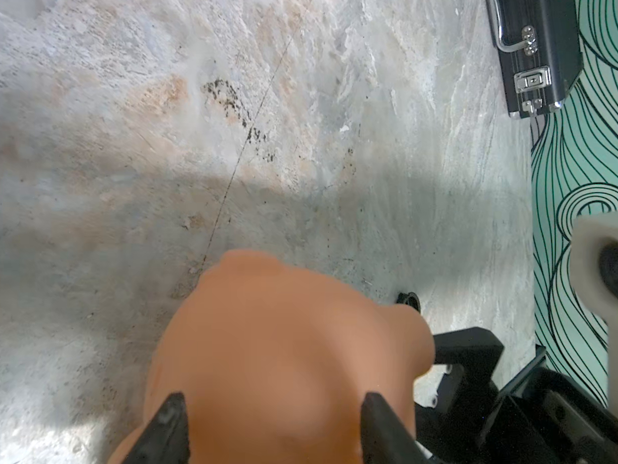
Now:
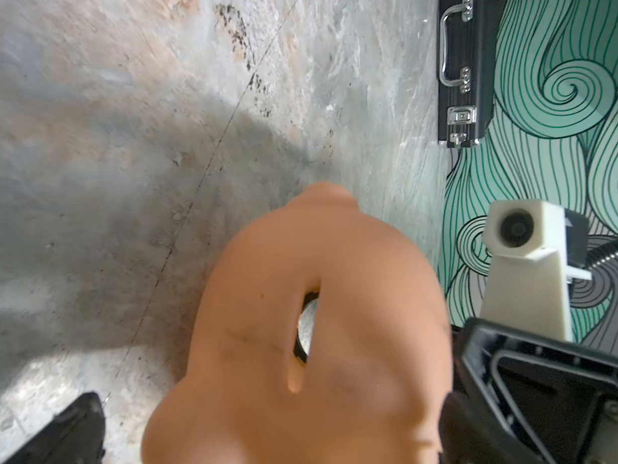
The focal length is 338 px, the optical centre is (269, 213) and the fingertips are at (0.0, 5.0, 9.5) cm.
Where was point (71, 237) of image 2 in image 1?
[106, 306]
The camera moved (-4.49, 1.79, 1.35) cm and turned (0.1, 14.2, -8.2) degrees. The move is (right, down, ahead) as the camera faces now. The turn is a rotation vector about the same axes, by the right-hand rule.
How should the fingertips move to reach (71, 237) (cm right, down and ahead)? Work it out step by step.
Same point in image 1: (106, 306)
Lens distortion: small
Without the rotation = (106, 306) rotated by (-0.1, -14.2, 8.2) degrees = (-29, 288)
Shift in x = -29 − 71 = -100 px
Pixels from centre = -29 − 269 = -298 px
Depth = (focal length × move right − pixels from centre × move ahead) ÷ shift = (338 × (-4.49) − (-298) × 1.35) ÷ (-100) = (-1517.62 − (-402.3)) ÷ (-100) = -1115.32 ÷ (-100) = 11.2 cm
Right of the camera = (x − centre x) × depth ÷ focal length = (71 − 269) × 11.2 ÷ 338 = -6.6 cm
Down from the camera = (y − centre y) × depth ÷ focal length = (237 − 213) × 11.2 ÷ 338 = 0.8 cm
From the fingertips = (right, down, depth) − fingertips = (-6.6, 0.8, 11.2) − (0.0, 5.0, 9.5) = (-6.6, -4.2, 1.7) cm
Is that point where the fingertips would close? no
